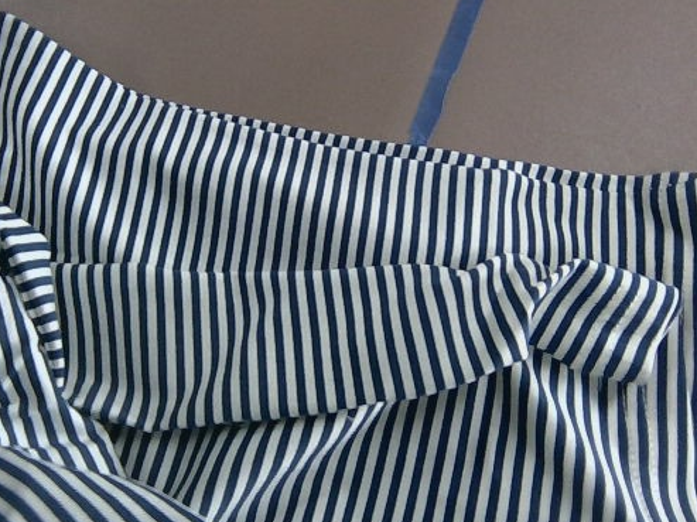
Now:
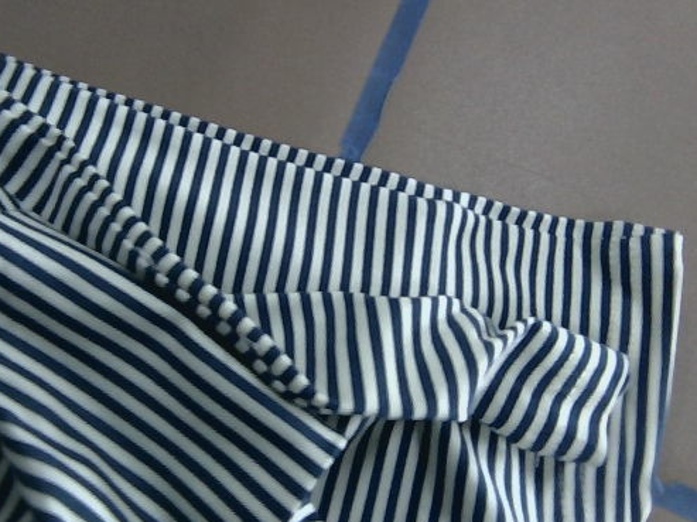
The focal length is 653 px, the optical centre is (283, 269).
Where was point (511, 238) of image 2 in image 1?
[564, 197]
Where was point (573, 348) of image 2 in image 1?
[620, 282]
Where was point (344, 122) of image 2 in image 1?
[410, 115]
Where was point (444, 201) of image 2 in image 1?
[500, 170]
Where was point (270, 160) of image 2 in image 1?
[349, 152]
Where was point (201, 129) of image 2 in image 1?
[292, 133]
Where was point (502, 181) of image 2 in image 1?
[556, 149]
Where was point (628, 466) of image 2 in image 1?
[688, 385]
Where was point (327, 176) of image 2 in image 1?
[396, 159]
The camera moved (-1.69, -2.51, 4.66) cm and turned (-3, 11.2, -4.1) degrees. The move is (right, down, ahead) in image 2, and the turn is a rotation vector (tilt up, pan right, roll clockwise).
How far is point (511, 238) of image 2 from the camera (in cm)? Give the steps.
Same point in image 1: (564, 197)
Lens distortion: small
Corrected for the turn = (564, 197) rotated by (3, -11.2, 4.1) degrees = (429, 182)
Parallax in x = 429 - 511 = -82 px
Pixels from centre = 429 - 283 = 146 px
Depth = (focal length * move right - pixels from centre * move ahead) / parallax = (653 * (-1.69) - 146 * 4.66) / (-82) = (-1103.57 - 680.36) / (-82) = -1783.93 / (-82) = 21.8 cm
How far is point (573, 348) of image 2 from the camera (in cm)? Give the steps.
Same point in image 1: (620, 282)
Lens distortion: small
Corrected for the turn = (620, 282) rotated by (3, -11.2, 4.1) degrees = (471, 266)
Parallax in x = 471 - 573 = -102 px
Pixels from centre = 471 - 283 = 188 px
Depth = (focal length * move right - pixels from centre * move ahead) / parallax = (653 * (-1.69) - 188 * 4.66) / (-102) = (-1103.57 - 876.08) / (-102) = -1979.65 / (-102) = 19.4 cm
